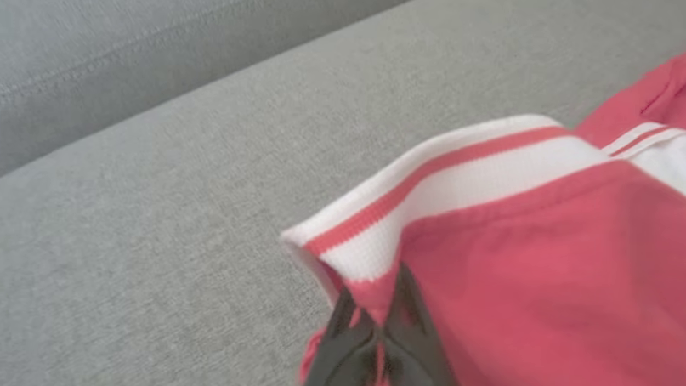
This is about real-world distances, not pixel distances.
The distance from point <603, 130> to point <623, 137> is 1 cm.
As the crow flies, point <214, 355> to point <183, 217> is 7 cm.
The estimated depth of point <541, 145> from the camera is 10 cm.
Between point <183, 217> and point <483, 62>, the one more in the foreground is point <183, 217>.
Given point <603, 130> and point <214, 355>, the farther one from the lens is point <603, 130>.
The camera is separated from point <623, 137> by 17 cm.
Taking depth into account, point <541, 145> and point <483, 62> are 15 cm apart.
